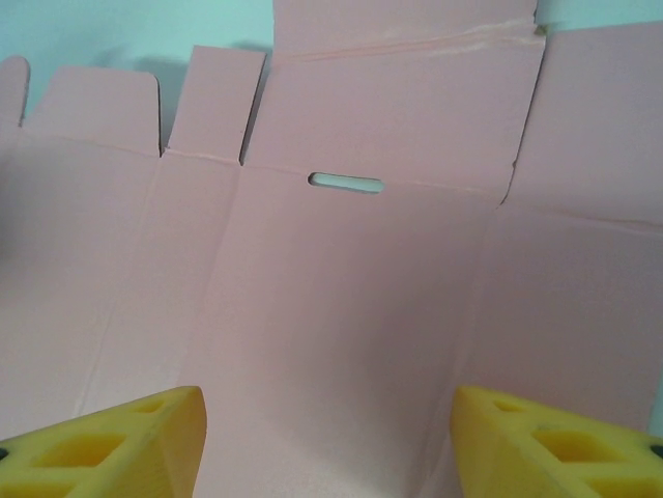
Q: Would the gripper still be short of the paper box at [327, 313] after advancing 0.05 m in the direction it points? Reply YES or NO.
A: NO
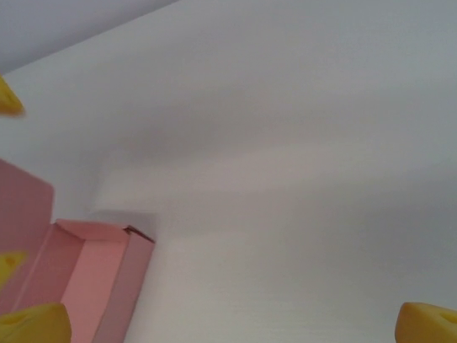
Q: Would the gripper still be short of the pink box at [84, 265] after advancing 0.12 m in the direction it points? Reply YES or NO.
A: YES
